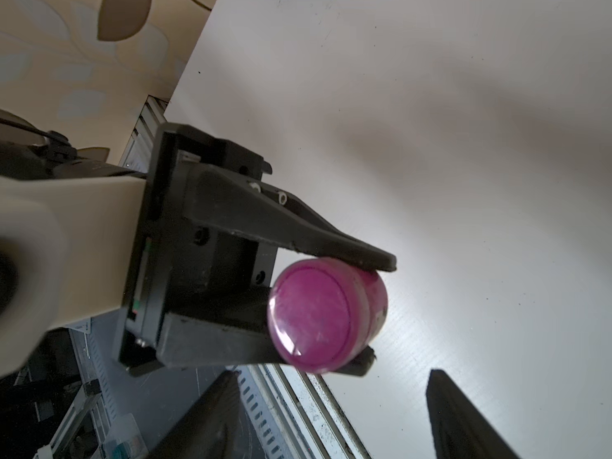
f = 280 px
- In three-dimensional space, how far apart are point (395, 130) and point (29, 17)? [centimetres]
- Approximately 52.6cm.
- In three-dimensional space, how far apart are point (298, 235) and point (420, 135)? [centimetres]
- Approximately 21.1cm.
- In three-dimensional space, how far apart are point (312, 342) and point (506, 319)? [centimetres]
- Approximately 21.2cm.
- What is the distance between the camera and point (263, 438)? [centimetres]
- It's roughly 35.8cm from the lens.
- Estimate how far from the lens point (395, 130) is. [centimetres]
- It's 27.6cm away.
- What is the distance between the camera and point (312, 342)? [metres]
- Roughly 0.089m.
